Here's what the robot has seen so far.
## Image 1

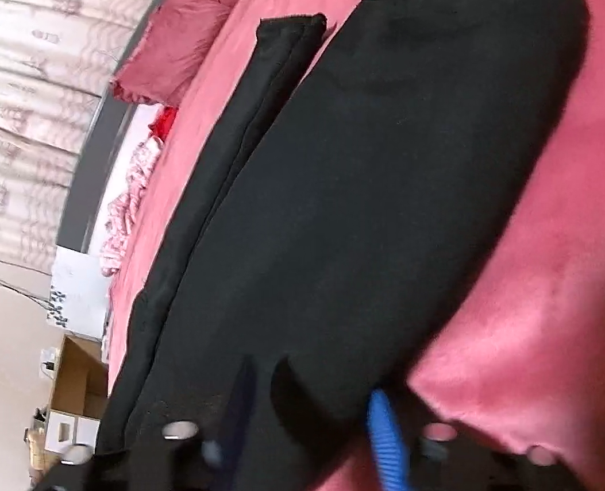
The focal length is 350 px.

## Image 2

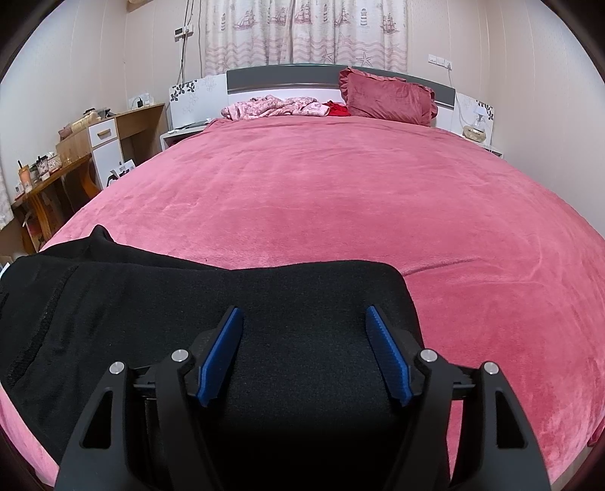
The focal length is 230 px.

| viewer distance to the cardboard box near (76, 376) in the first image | 1.868 m |
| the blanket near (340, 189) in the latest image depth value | 0.306 m |
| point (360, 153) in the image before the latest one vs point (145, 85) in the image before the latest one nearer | Point (360, 153) in the image before the latest one |
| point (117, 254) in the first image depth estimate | 1.432 m |
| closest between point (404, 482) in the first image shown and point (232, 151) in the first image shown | Point (404, 482) in the first image shown |
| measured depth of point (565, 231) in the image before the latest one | 0.070 m |
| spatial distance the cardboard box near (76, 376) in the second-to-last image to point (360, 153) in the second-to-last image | 2.457 m |
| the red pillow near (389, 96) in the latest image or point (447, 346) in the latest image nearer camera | Point (447, 346) in the latest image |
